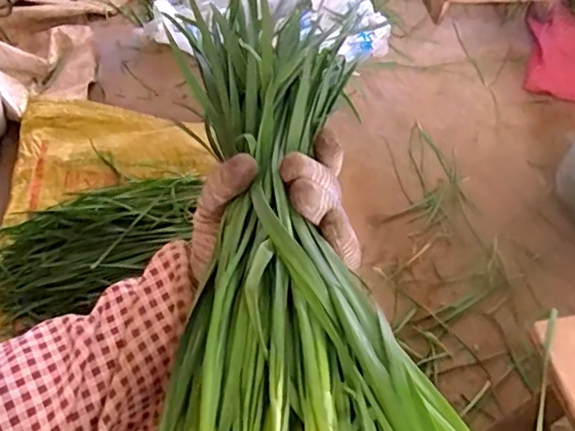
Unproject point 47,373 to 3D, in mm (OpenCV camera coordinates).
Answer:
(-136, 88, 308)

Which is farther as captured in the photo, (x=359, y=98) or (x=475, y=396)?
(x=359, y=98)

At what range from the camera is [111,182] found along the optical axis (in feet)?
3.534

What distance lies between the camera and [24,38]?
133.0 cm

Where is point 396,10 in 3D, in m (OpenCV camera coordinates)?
(0.321, -0.614, 1.611)

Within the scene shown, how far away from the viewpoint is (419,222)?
1.130 meters

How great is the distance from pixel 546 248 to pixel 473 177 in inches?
8.26

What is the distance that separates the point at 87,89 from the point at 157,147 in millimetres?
250

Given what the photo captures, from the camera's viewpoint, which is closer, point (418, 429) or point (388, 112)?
point (418, 429)

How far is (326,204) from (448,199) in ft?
3.066

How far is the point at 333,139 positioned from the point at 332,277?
0.323 ft

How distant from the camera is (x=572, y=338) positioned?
581 mm

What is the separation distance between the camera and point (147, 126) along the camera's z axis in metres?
1.161

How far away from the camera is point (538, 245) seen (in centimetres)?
112.4

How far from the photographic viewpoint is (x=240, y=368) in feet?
0.825

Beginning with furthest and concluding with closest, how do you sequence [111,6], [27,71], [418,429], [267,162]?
[111,6]
[27,71]
[267,162]
[418,429]

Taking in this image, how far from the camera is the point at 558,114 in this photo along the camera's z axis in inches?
56.17

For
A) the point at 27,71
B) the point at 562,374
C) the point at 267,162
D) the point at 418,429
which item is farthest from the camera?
the point at 27,71

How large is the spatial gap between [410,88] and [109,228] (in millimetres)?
875

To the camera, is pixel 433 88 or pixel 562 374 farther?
pixel 433 88

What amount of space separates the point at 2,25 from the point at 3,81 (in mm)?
237

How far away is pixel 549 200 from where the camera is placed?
1212mm

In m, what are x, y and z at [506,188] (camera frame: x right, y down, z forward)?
(0.471, -0.063, 1.221)
